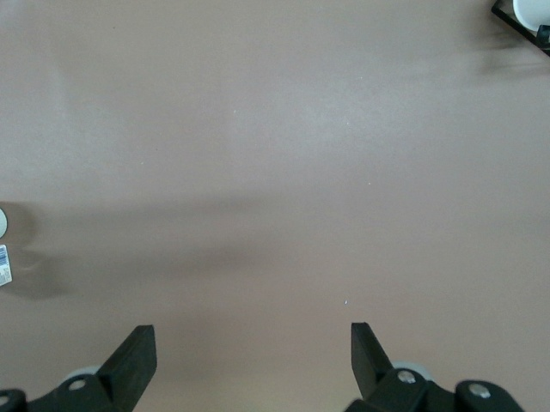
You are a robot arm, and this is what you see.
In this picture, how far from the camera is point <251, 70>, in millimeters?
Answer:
560 millimeters
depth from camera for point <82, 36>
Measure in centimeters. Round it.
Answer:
56 centimeters
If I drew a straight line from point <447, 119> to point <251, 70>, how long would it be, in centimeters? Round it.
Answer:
34 centimeters
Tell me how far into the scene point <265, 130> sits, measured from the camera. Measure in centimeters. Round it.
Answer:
58 centimeters
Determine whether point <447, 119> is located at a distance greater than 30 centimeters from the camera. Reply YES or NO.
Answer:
YES
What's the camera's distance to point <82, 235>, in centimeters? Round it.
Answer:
62 centimeters
